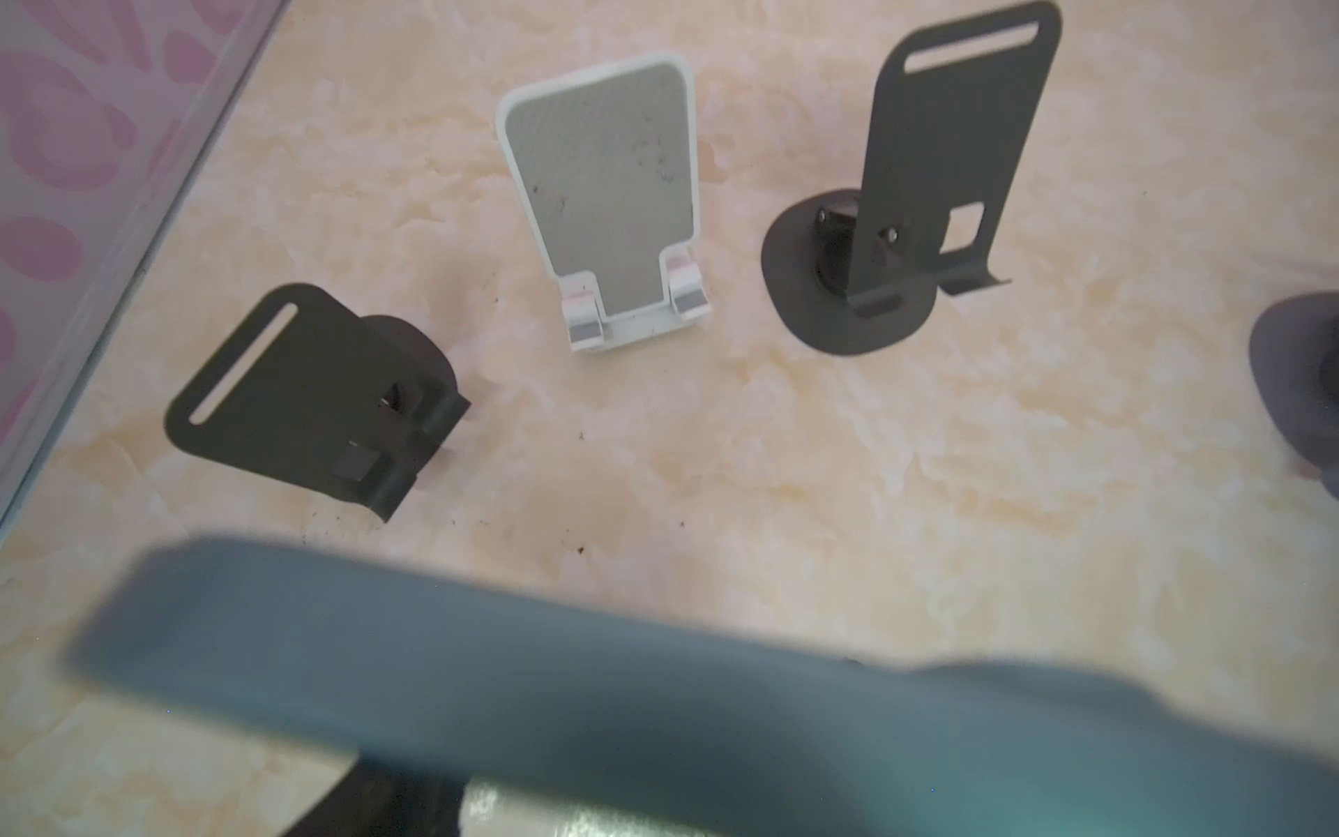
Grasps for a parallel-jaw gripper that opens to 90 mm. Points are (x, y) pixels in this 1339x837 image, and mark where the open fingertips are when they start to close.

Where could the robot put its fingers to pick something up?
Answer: [[236, 492], [397, 316]]

